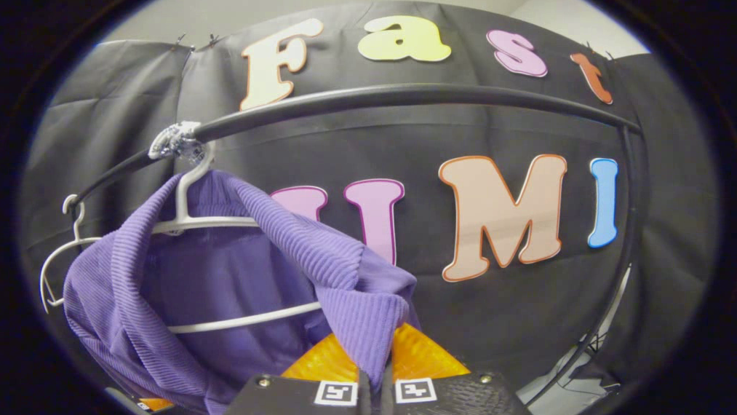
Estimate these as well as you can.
* **estimated 3D distance, point column 199, row 111 to point column 539, row 234:** 0.973 m
* **point column 314, row 254 observed depth:** 0.106 m
* **point column 199, row 111 or point column 201, row 287 in front:** point column 201, row 287
* **deeper object, point column 233, row 323 vs point column 399, row 74:** point column 399, row 74
* **est. distance point column 314, row 254 to point column 399, row 74:** 0.544 m
